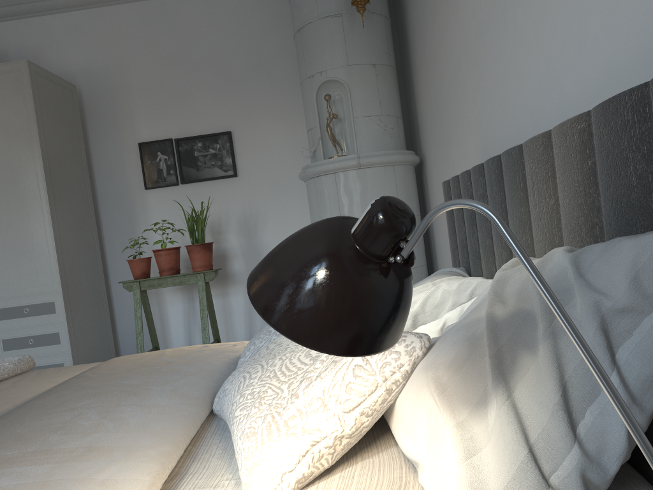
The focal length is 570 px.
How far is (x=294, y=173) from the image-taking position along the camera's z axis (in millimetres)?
4103

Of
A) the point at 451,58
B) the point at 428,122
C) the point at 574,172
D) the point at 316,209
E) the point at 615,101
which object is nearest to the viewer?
the point at 615,101

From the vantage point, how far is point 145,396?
125 centimetres

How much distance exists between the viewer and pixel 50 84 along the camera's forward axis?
363 cm

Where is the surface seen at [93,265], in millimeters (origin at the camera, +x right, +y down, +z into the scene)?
(-1613, 67, 3914)

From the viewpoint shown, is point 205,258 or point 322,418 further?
point 205,258

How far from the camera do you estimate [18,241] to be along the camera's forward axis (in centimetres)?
344

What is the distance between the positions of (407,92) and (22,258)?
8.95 feet

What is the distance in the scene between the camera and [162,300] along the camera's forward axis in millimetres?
4174

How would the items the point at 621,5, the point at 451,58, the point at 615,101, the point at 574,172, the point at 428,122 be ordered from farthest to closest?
1. the point at 428,122
2. the point at 451,58
3. the point at 621,5
4. the point at 574,172
5. the point at 615,101

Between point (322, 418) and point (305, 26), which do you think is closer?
point (322, 418)

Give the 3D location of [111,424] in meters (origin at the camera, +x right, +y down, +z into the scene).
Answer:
(-0.41, 0.33, 1.09)

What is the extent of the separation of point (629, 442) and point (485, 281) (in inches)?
23.2

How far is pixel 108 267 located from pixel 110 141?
0.92m

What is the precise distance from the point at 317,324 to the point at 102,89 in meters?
4.19

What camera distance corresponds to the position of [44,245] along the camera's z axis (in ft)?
11.3

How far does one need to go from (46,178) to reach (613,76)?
324 centimetres

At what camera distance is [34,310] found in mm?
3450

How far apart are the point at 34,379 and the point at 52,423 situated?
0.93 meters

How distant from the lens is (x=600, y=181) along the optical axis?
0.87m

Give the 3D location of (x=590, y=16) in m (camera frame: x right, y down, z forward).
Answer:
(0.55, -0.49, 1.17)

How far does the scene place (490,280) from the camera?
4.03 ft
